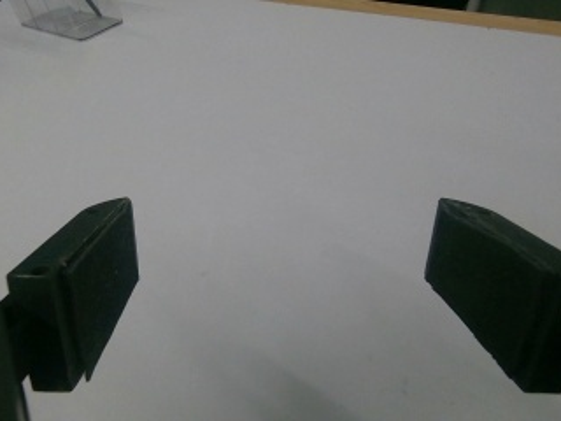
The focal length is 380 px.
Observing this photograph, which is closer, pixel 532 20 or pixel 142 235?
pixel 142 235

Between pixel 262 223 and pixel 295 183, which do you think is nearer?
pixel 262 223

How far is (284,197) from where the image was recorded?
0.206 meters

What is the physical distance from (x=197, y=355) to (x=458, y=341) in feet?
0.325

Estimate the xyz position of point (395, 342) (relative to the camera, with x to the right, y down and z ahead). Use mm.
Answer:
(43, 50, 148)

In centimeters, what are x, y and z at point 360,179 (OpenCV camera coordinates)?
(4.3, -1.7, 21.2)

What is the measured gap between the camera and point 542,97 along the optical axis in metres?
0.257

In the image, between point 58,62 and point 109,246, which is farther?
point 58,62

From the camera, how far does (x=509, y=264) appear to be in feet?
0.260

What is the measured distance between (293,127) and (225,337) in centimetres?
14.9

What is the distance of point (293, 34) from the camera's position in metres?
0.357

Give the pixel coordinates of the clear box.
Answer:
(65, 18)

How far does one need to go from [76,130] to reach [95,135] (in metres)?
0.019

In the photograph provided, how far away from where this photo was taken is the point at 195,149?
0.241 metres

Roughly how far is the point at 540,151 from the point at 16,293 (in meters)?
0.250

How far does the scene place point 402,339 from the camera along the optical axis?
0.486 feet

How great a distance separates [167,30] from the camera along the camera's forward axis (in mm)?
386

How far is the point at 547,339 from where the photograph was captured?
73 mm
